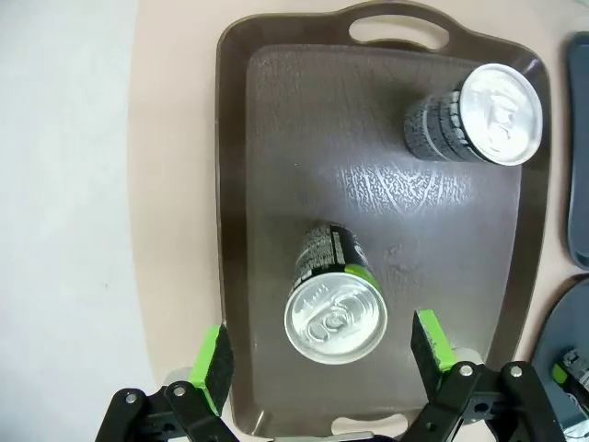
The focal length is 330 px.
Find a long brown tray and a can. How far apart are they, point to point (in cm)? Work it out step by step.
Long brown tray: at (314, 100), depth ≈ 25.1 cm
Can: at (336, 308), depth ≈ 16.2 cm
Gap in the image plane ≈ 14.0 cm
Depth gap = 25.1 - 16.2 = 8.9 cm
Straight-line distance = √(gap in the image plane² + depth gap²) = √(14.0² + 8.9²) = 16.6 cm
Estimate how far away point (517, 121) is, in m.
0.137
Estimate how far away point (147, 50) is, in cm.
24.8
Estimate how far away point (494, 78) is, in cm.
13.4
